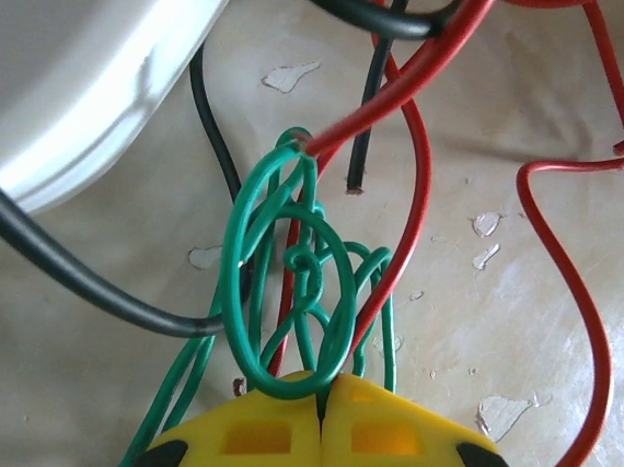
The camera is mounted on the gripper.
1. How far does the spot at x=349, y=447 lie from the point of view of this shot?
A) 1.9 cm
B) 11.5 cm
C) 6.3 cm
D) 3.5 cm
C
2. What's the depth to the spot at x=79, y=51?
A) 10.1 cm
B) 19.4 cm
A
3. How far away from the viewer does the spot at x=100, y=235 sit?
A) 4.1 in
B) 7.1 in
A
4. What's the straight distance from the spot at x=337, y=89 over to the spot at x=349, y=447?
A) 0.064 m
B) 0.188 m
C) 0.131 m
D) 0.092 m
D
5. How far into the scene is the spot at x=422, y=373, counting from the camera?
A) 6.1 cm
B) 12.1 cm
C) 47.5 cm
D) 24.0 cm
B
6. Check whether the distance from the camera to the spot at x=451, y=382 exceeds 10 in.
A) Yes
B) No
B
